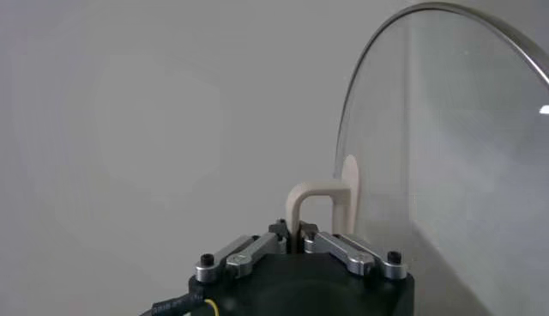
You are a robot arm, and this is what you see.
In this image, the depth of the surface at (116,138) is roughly 562 millimeters.
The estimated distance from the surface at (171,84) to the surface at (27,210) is 433 millimeters.
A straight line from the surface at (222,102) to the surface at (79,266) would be 514 millimeters long.
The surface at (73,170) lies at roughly 580 millimeters from the camera.
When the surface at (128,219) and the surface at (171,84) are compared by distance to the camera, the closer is the surface at (171,84).
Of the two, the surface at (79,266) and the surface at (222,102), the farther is the surface at (79,266).
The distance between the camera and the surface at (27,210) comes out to 606 millimeters.
